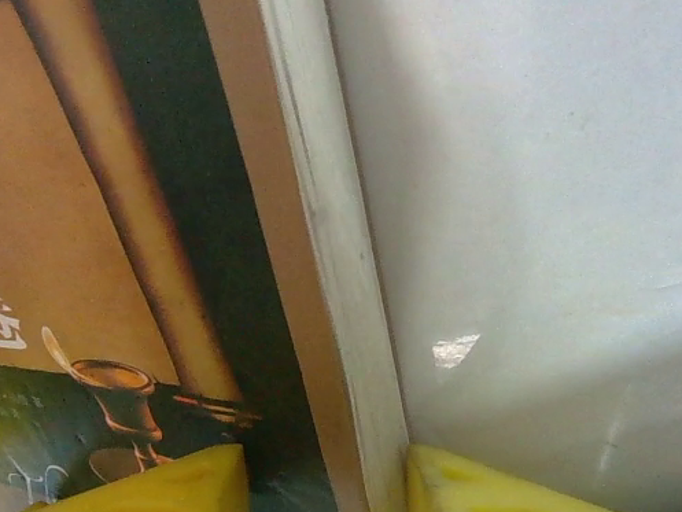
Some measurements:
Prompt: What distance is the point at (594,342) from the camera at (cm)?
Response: 7.1 cm, roughly.

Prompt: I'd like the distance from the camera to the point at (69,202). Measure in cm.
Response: About 7.6 cm.

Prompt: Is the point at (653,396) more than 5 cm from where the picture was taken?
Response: Yes

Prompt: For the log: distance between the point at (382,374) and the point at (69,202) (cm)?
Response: 5.1 cm

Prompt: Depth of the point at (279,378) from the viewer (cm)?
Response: 7.5 cm from the camera.

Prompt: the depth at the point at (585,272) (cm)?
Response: The depth is 6.7 cm.

